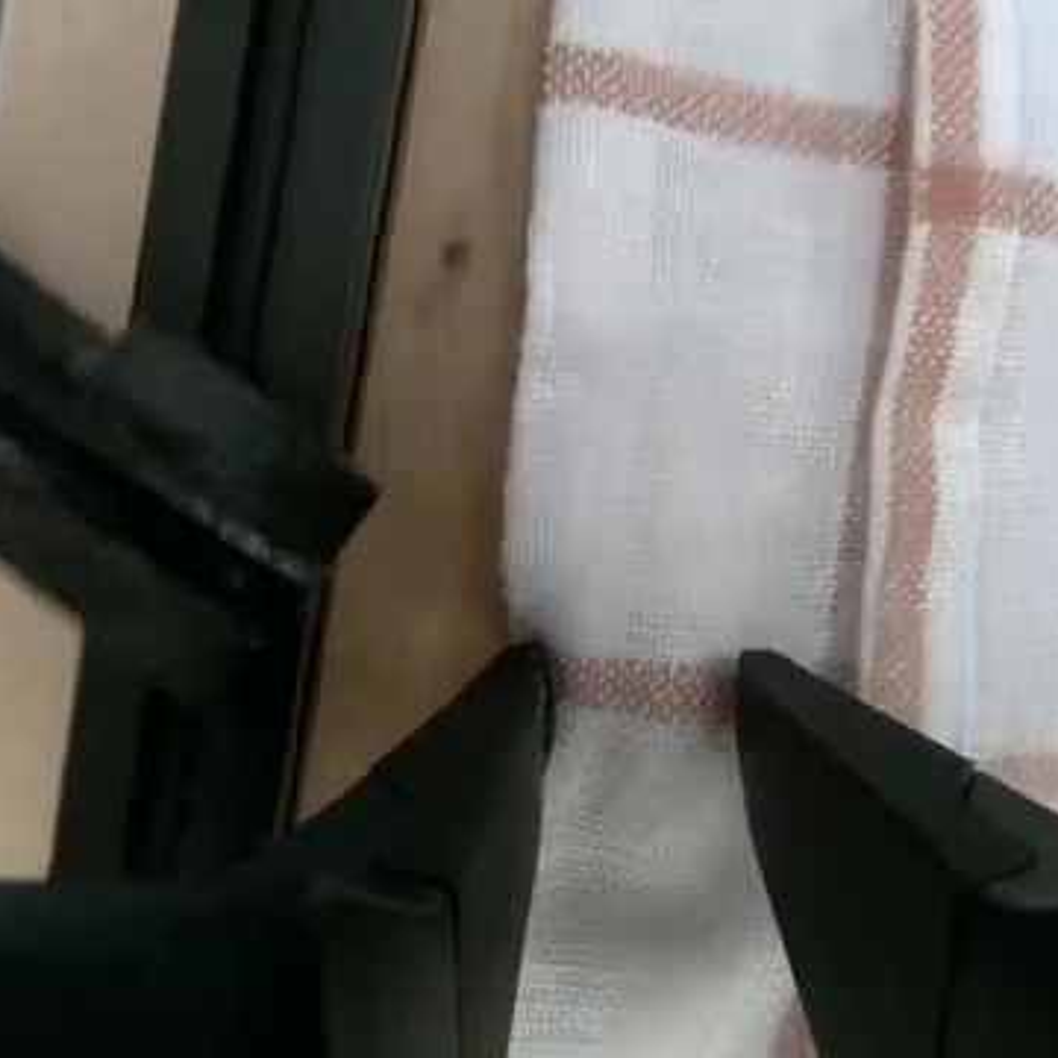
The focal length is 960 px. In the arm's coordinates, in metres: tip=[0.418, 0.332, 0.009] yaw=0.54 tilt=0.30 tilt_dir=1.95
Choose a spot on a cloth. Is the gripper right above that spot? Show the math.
Cloth: at (1009, 398)
Going straight down, the gripper lands at: (651, 704)
Error right in the picture ≈ 0.042 m
Error up in the picture ≈ 0.035 m
Picture right, in the arm's axes = (cos(yaw), sin(yaw)) = (cos(0.54), sin(0.54)) = (0.858, 0.514)
Picture up, in the arm's axes = (-sin(yaw), cos(yaw)) = (-0.514, 0.858)
Move = error right × picture right + error up × picture up = 0.042 × (0.858, 0.514) + 0.035 × (-0.514, 0.858) = (0.018, 0.052) m
New position = tip + move = (0.418, 0.332) + (0.018, 0.052) = (0.436, 0.384) m
Length of the move = √(0.018² + 0.052²) = 0.055 m
Lined up (within 0.02 m)? 0.055 ≥ 0.02, so no
